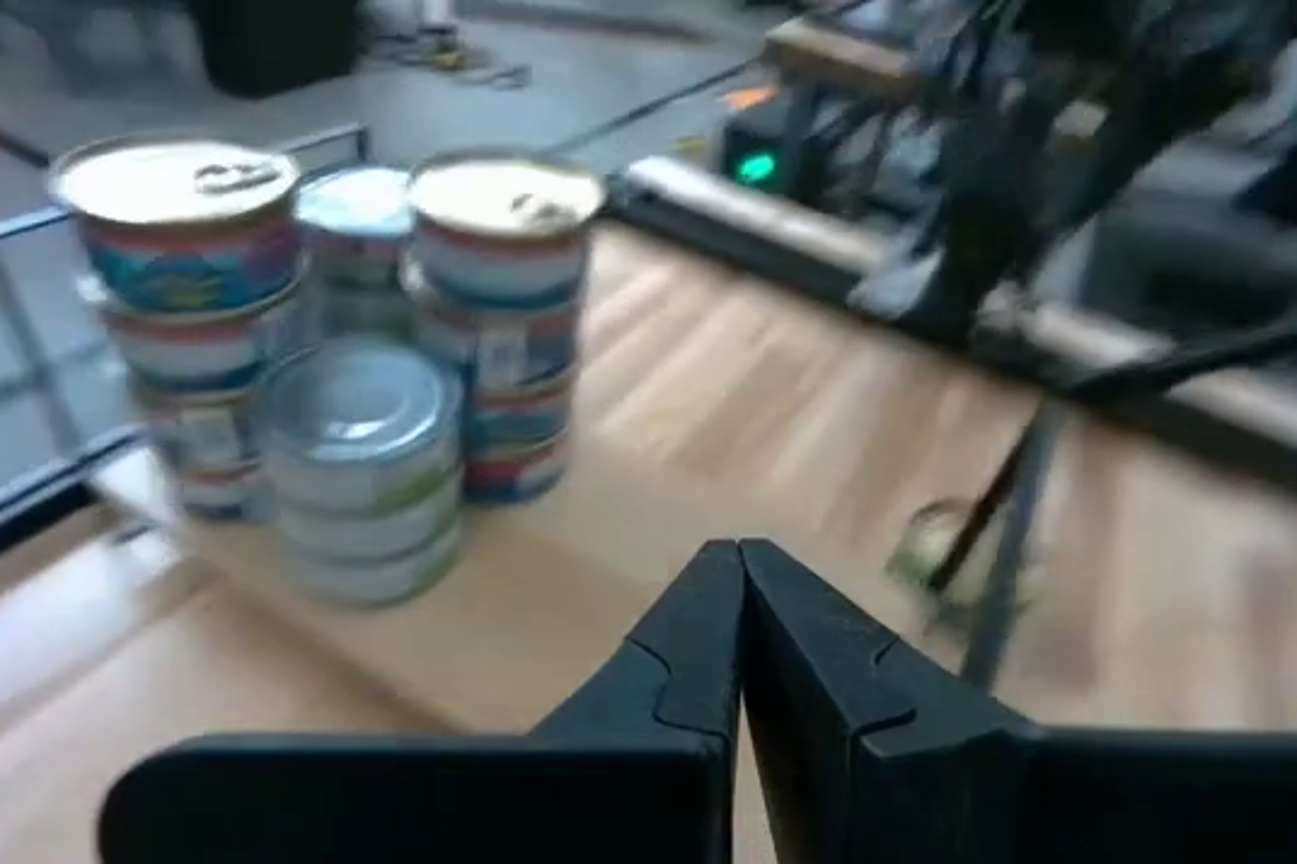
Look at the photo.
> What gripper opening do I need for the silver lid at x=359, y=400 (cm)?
about 7.8 cm
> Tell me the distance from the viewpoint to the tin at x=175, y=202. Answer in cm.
about 29.8 cm
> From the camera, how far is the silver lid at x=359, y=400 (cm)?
about 32.9 cm
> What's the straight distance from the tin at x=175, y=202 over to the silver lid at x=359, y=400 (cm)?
about 10.0 cm
